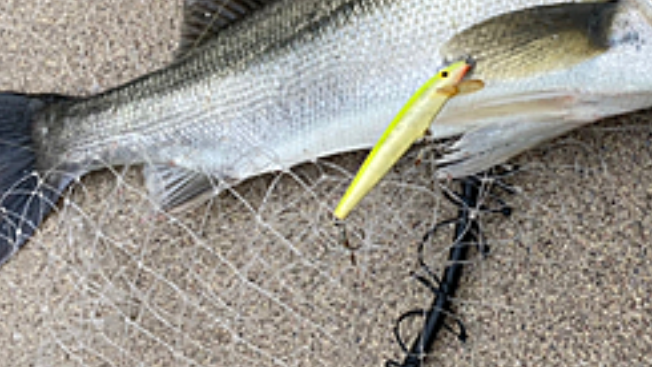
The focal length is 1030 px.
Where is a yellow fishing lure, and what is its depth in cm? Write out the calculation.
Position in the image: (408, 128)
Edges: (336, 214), (467, 59)
Span in the image = sqrt((467 - 336)^2 + (214 - 59)^2) = 203 px
Actual span: about 9.0 cm
Distance from the camera = focal length * actual span / span in the image = 1030 * 9.0 / 203 = 45.7 cm
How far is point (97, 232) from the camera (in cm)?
61.0
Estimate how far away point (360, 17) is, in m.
0.511
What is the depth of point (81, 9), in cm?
64.3
